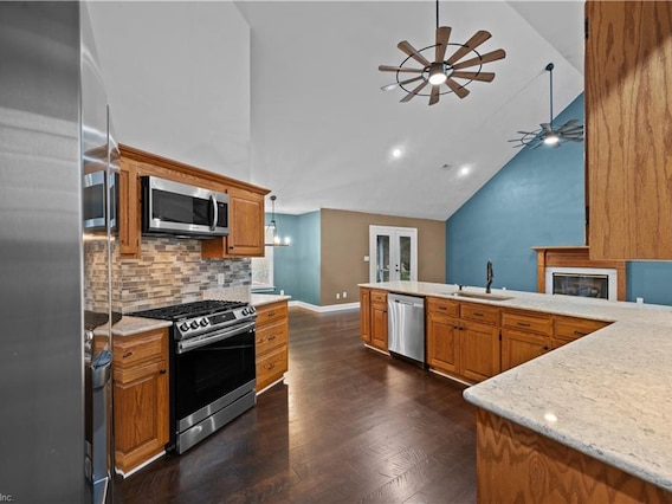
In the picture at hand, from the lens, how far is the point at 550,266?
253 inches

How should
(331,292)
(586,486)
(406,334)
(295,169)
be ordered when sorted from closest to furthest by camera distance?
(586,486) < (406,334) < (295,169) < (331,292)

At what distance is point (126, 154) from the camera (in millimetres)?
2249

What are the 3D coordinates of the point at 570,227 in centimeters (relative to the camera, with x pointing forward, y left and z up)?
(631, -472, 49)

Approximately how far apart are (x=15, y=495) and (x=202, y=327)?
2033mm

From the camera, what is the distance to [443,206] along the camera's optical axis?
829 cm

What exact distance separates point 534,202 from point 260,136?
5921 mm

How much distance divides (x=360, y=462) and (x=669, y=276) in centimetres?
613

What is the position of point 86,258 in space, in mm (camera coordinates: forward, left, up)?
(509, 374, -10)

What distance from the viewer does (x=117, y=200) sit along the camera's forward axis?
3.47 ft

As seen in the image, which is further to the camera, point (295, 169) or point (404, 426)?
point (295, 169)

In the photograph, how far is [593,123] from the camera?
0.83 meters

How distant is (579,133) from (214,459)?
5.80 meters

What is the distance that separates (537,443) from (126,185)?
2.59 m

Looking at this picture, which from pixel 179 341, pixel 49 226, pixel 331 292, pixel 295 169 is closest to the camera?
pixel 49 226

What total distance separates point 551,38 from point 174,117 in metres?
4.81

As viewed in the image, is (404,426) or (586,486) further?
(404,426)

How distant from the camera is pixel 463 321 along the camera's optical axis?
10.6 feet

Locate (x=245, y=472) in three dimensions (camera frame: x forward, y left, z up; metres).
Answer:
(2.04, 0.55, -1.36)

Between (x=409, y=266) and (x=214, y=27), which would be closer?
(x=214, y=27)

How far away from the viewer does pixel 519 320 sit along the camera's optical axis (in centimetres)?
279

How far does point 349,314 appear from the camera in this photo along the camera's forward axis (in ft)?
22.7

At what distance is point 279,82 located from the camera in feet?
12.6
